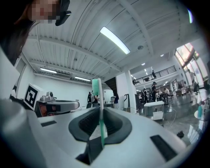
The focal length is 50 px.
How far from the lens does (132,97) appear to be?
1.968 metres

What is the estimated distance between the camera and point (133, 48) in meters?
1.494

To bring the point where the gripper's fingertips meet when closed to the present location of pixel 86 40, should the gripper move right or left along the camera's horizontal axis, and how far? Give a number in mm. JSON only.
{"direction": "left", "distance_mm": 540}

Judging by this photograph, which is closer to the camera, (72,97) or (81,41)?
(81,41)

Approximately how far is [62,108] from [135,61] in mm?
2880

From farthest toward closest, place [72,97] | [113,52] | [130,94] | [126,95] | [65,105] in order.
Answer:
[72,97] → [126,95] → [130,94] → [113,52] → [65,105]

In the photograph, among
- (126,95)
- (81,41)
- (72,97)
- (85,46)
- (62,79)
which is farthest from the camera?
(72,97)

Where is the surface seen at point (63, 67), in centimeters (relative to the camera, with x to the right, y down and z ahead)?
(-230.0, -94.1, 231.5)

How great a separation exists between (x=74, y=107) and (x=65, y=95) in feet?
14.070

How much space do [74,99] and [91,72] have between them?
8.487 feet

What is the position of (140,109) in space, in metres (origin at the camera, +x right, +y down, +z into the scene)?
(2.410, 1.637, 2.564)

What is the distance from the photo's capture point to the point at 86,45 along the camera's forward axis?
140.9cm

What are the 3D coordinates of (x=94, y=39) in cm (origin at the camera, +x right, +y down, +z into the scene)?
(-26.3, -139.2, 125.7)

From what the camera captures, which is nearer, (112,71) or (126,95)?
(126,95)

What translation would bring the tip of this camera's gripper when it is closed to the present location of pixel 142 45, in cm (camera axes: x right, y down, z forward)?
(116.3, -117.6, 91.1)

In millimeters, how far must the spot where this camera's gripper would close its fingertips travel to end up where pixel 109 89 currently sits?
5107

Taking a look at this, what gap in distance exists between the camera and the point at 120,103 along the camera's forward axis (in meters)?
2.657

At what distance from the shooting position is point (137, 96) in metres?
2.676

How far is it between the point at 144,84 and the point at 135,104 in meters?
4.814

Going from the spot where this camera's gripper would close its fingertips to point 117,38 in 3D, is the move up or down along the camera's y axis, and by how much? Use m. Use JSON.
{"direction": "up", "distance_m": 1.220}

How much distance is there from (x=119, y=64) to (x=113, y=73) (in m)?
0.744

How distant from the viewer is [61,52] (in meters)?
1.469

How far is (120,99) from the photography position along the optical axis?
2.722 m

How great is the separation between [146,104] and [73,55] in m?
3.500

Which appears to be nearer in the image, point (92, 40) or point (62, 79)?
point (92, 40)

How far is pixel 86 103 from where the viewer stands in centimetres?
410.7

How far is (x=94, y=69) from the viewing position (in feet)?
9.488
